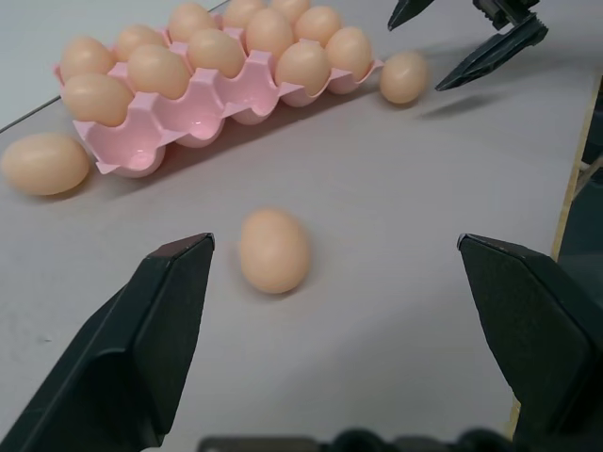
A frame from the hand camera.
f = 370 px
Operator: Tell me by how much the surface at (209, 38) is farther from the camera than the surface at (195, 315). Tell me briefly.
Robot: The surface at (209, 38) is 18.5cm farther back.
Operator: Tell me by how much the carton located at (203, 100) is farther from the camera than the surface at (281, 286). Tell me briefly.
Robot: The carton located at (203, 100) is 7.6cm farther back.
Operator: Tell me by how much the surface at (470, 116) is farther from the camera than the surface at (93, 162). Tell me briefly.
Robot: The surface at (470, 116) is 4.1cm farther back.
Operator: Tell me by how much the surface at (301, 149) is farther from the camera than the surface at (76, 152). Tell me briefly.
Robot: The surface at (301, 149) is 4.3cm farther back.
